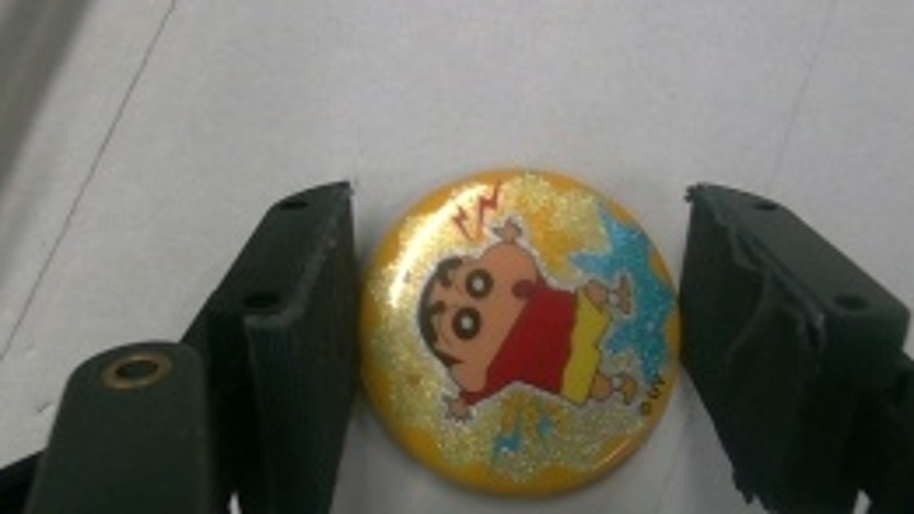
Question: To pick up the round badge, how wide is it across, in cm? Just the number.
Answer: 4.2

